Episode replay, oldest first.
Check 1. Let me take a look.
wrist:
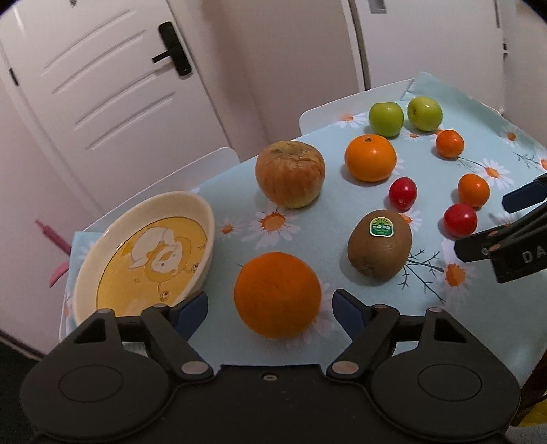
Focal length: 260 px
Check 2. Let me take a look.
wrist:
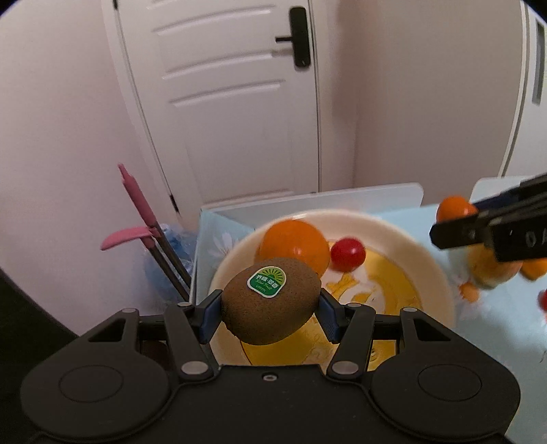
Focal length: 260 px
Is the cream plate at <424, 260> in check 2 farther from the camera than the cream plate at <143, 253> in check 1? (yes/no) No.
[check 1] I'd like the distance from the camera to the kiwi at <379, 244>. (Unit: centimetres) 16.7
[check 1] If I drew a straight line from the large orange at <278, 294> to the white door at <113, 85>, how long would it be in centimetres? 115.7
